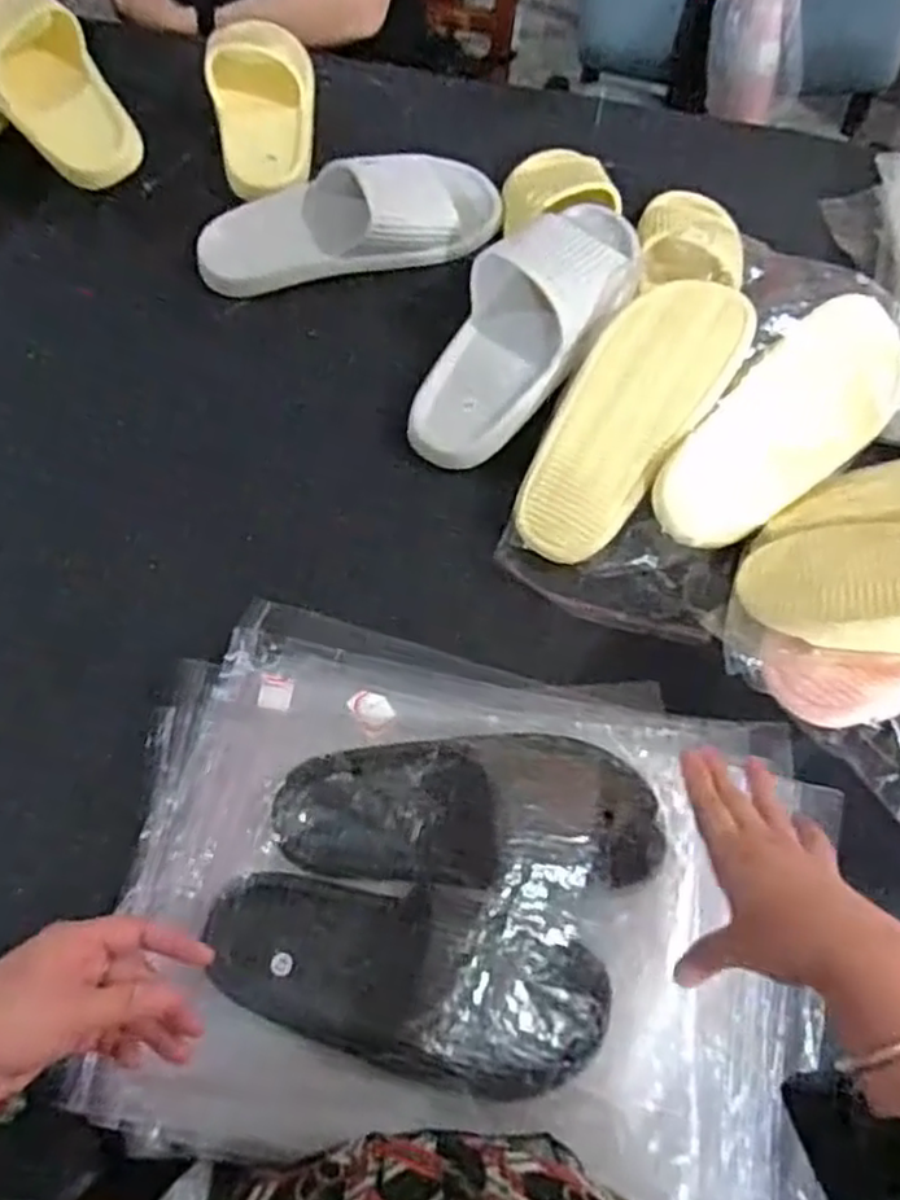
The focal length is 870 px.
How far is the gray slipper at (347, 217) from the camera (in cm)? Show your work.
Opposite edges: (195, 247), (499, 193)
Real span parallel to the image plane ≈ 28.6 cm
Apparent span = √((499 − 195)² + (247 − 193)²) = 309 px
Depth = focal length × real span ÷ apparent span = 870 × 28.6 ÷ 309 = 80.5 cm
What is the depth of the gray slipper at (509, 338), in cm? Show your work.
Opposite edges: (610, 210), (417, 455)
Real span parallel to the image plane ≈ 27.3 cm
Apparent span = √((610 − 417)² + (455 − 210)²) = 312 px
Depth = focal length × real span ÷ apparent span = 870 × 27.3 ÷ 312 = 76.1 cm
